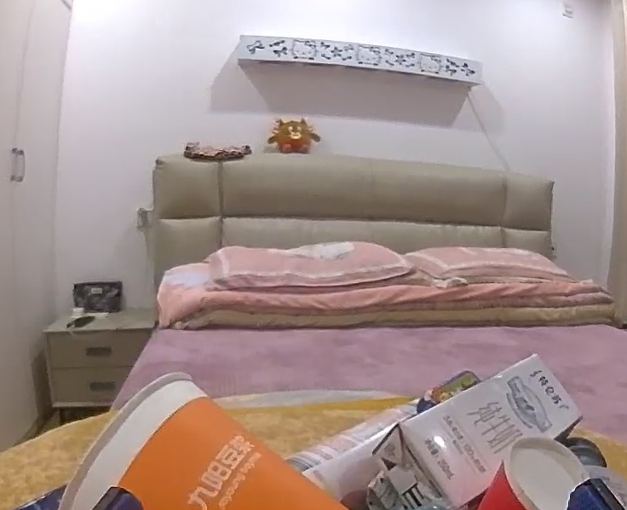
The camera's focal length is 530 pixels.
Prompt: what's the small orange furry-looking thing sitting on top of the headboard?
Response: A stuffed toy

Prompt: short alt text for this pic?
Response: Bedroom with a bed, seen past cups and cartons

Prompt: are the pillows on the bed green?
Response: No, they're pink

Prompt: Looking at this photo, what's the depth of the spot at pixel (6, 64) (feet)?
Response: 5

